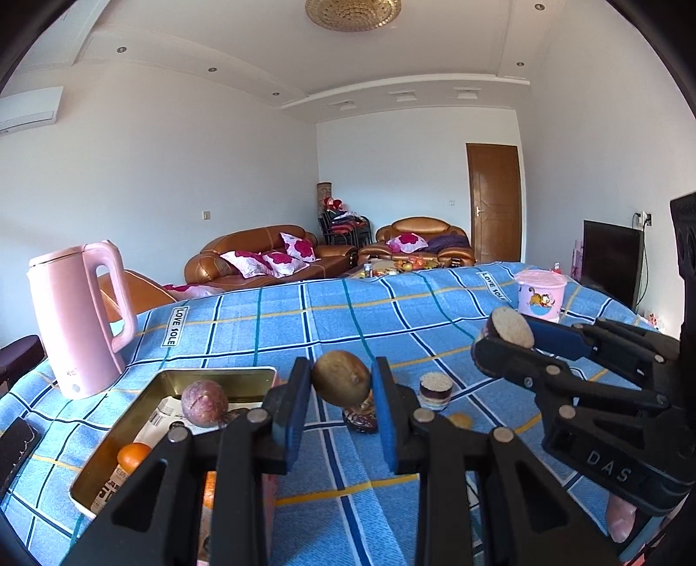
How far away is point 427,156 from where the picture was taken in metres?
3.69

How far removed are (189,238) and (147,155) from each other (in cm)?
97.8

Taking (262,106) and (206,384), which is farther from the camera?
(262,106)

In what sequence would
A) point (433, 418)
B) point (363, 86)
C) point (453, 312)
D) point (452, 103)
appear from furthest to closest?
point (452, 103), point (363, 86), point (453, 312), point (433, 418)

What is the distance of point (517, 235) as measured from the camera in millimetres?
3510

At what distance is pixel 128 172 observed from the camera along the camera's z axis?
1.58m

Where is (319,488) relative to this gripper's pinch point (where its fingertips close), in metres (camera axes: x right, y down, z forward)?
(-0.016, 0.107, 0.030)

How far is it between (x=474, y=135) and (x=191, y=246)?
14.116 ft

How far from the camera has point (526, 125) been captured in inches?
103.26

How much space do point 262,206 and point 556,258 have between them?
12.918 feet

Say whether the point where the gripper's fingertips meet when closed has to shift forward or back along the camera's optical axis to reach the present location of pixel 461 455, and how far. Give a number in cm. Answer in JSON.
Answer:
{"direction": "back", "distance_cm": 7.2}

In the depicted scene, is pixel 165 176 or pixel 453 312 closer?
pixel 453 312

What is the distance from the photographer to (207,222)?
8.221ft

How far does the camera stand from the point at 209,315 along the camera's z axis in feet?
1.39

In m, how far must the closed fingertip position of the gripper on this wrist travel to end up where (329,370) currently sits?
0.02

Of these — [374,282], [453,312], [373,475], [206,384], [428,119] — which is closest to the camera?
[373,475]

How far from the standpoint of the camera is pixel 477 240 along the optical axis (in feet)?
12.43

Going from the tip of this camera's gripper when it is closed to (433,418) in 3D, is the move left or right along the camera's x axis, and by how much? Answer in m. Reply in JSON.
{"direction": "right", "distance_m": 0.030}

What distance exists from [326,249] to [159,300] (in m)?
2.77

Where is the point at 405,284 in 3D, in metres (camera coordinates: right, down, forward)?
(0.122, -0.026, 0.489)

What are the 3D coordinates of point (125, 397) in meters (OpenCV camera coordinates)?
(-0.283, 0.130, 0.246)

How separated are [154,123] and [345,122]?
331.8 centimetres

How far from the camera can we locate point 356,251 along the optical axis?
3.70m

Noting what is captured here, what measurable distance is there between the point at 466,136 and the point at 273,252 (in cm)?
348.2

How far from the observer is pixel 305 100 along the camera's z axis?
10.461ft

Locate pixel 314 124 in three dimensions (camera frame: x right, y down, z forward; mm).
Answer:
(-484, -3200, 4160)

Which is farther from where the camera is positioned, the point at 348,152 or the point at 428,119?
the point at 348,152
